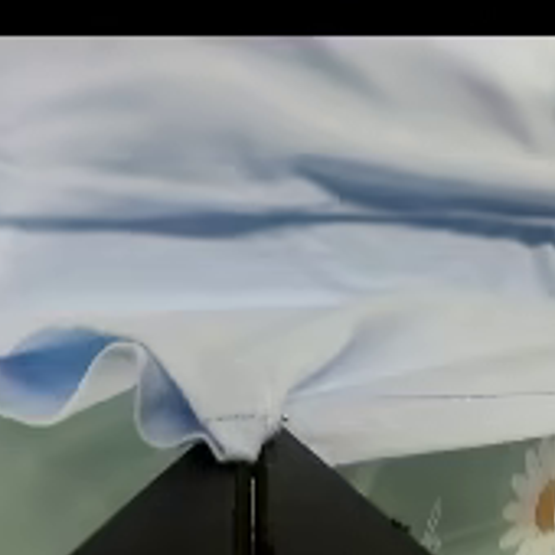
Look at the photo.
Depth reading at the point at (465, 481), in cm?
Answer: 47.2
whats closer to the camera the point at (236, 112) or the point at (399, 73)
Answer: point at (236, 112)
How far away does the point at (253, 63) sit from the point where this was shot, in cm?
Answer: 34.1
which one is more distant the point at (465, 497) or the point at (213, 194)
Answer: point at (465, 497)
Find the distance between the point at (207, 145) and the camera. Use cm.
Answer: 33.0
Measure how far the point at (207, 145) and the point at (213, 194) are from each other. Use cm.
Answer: 2.1
